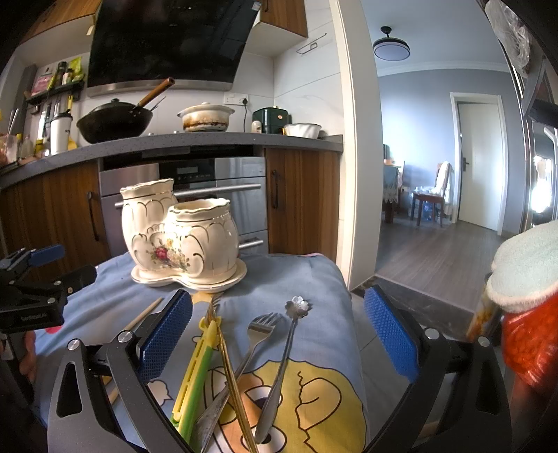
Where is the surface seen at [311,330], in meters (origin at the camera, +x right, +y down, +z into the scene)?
(0.032, 0.102, 0.201)

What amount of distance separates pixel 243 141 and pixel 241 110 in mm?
720

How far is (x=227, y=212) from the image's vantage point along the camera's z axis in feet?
0.855

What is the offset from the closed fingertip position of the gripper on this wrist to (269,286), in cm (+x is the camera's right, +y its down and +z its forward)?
(-1.4, 4.0, 15.8)

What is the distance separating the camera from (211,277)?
25.4cm

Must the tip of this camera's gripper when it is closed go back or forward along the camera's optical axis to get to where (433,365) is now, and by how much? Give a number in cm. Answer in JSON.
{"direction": "back", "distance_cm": 8.4}

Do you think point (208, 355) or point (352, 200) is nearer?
point (208, 355)

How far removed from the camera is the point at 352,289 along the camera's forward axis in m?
1.146

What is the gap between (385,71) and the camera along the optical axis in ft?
8.547

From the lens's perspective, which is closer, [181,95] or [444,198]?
[181,95]

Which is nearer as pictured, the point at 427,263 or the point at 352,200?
the point at 352,200

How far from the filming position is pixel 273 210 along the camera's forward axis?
853 millimetres

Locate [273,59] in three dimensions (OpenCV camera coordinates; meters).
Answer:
(-0.040, -1.265, 1.216)

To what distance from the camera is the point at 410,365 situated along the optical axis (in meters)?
0.056

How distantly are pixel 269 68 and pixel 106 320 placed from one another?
166.9 cm

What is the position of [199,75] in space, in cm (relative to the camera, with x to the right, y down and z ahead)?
(-45.5, -88.6, 93.1)

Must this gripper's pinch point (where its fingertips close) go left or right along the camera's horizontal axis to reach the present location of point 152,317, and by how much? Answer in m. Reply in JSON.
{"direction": "left", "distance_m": 0.056}

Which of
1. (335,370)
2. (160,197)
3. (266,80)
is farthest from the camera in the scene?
(266,80)

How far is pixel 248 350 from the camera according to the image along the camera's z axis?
0.177 metres

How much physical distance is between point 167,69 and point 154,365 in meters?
1.313

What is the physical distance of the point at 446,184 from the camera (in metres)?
2.118

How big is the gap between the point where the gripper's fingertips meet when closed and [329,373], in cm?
9.1

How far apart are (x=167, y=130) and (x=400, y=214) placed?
301.9 centimetres

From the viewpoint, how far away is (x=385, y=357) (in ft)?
2.114

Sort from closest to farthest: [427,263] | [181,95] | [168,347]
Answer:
[168,347] < [181,95] < [427,263]

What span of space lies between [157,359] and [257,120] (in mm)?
1327

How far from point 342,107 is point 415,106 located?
9.229ft
